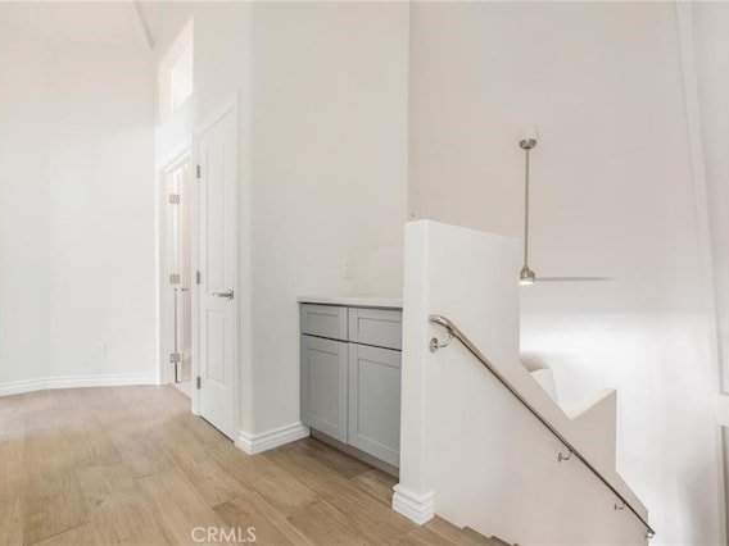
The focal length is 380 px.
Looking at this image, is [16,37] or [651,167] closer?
[651,167]

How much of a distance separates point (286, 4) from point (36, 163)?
274 centimetres

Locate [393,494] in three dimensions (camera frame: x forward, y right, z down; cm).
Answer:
(177, 14, 102)

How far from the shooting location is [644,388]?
260 centimetres

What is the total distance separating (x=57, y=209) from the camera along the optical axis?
140 inches

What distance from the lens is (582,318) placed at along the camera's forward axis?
9.22ft

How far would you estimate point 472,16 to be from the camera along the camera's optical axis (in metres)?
3.24

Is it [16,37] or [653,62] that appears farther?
[16,37]

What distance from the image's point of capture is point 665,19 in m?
2.44

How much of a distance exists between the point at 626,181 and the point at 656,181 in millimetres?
169

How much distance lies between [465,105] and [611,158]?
1265mm

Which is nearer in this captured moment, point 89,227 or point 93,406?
point 93,406

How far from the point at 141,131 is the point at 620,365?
463 centimetres

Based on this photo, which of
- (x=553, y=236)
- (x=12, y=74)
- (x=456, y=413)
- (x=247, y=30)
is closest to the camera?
(x=456, y=413)

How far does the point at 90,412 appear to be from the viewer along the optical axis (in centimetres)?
296

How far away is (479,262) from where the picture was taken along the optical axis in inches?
68.3

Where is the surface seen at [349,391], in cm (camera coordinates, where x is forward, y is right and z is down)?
(217, -8, 67)

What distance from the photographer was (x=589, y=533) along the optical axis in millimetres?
2288

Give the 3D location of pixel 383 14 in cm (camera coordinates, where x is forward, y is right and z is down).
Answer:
(316, 16, -213)

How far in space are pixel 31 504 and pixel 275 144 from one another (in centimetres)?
214

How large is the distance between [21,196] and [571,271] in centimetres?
462

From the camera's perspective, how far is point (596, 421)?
2.37 meters

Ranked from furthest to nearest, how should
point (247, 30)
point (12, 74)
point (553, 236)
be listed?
1. point (12, 74)
2. point (553, 236)
3. point (247, 30)
